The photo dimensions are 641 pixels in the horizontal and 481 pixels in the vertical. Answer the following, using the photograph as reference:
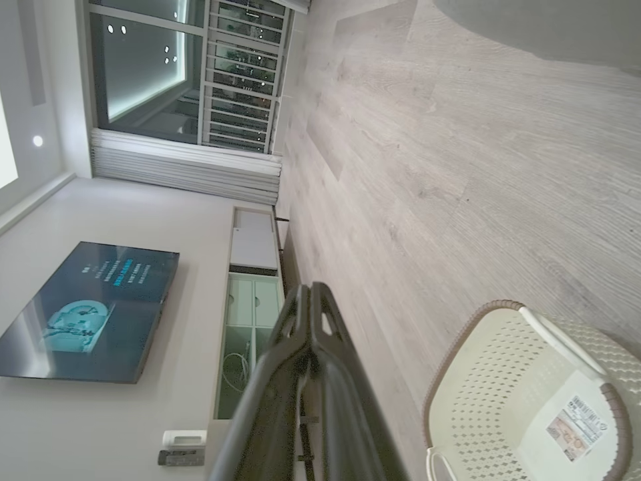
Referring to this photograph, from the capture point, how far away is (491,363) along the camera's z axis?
1.704 ft

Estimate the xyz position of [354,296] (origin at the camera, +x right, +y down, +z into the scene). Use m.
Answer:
(0.135, 0.228, 1.354)

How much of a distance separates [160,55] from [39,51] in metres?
1.224

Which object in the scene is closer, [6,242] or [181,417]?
[181,417]

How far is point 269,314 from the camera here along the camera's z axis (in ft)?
6.173

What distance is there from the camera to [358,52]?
1.645m

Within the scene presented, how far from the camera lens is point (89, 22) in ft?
12.017

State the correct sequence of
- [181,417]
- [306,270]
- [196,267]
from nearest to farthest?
[181,417], [306,270], [196,267]

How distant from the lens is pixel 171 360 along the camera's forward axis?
6.104 ft

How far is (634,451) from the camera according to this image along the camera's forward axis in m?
0.285

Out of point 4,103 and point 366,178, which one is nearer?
point 366,178

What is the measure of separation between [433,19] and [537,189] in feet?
2.257

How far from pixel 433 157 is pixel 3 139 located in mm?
3707

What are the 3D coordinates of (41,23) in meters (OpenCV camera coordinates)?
(-2.828, -2.214, 3.182)

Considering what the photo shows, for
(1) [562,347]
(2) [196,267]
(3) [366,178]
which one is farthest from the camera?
(2) [196,267]

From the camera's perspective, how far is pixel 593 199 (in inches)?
19.32

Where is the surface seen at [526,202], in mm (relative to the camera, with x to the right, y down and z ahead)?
(365, -66, 604)

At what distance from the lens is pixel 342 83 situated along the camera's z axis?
6.179 ft

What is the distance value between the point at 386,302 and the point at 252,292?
1114 mm

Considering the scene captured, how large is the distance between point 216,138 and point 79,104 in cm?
151.3

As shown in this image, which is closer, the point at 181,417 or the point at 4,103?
the point at 181,417

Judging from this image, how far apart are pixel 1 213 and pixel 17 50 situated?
1.567m

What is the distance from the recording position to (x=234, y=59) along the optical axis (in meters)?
3.932
